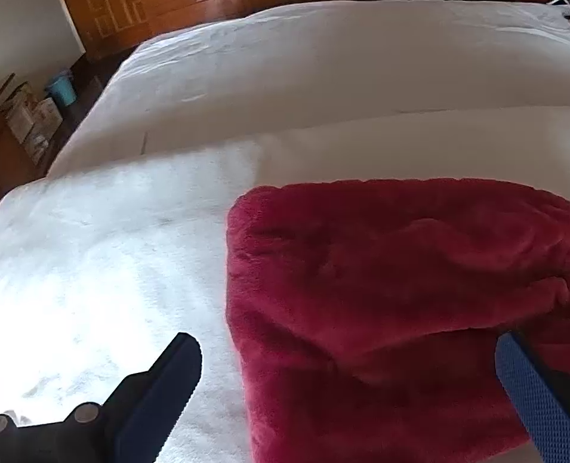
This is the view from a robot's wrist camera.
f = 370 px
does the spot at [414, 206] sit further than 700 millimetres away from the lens No
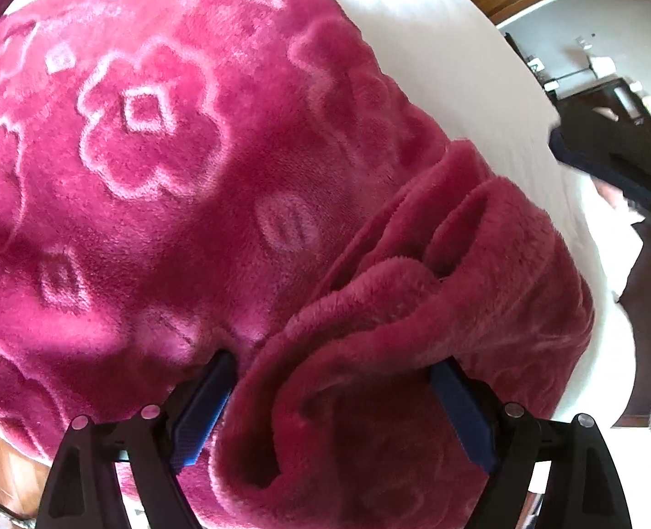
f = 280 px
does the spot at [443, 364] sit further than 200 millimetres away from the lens No
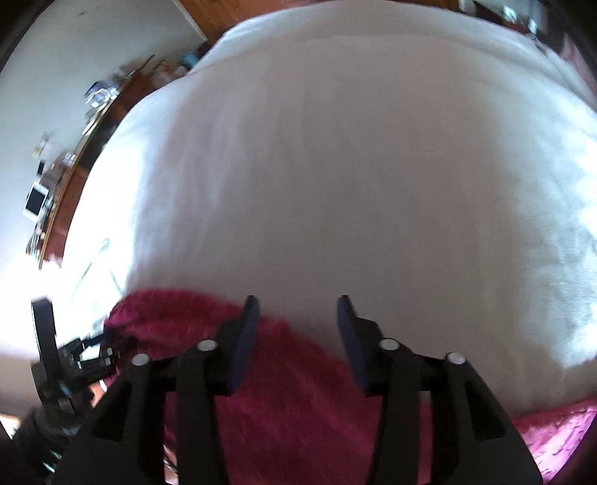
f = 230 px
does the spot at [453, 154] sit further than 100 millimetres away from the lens Yes
